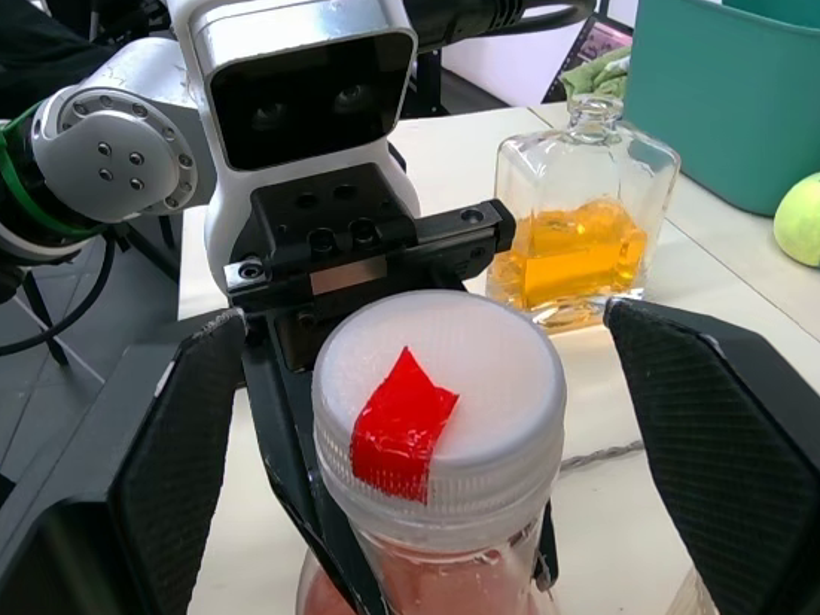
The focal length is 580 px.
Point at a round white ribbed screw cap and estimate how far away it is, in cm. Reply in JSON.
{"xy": [436, 389], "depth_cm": 8.0}
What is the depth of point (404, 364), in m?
0.08
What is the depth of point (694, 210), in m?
0.49
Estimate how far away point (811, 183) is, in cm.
40.2
